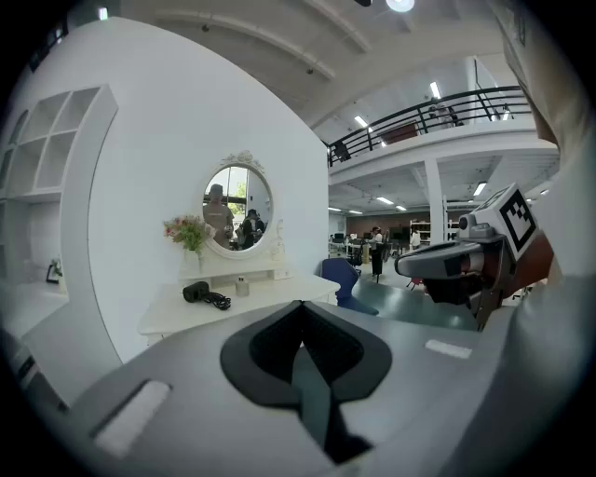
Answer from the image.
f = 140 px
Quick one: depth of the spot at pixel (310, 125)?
roughly 384.8 cm
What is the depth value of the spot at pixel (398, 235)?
roughly 537.2 cm
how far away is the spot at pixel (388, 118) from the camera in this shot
roughly 243.1 cm
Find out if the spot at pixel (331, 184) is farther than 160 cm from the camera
yep
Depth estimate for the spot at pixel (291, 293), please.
roughly 68.8 cm
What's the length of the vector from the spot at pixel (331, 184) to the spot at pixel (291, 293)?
roughly 362.9 cm
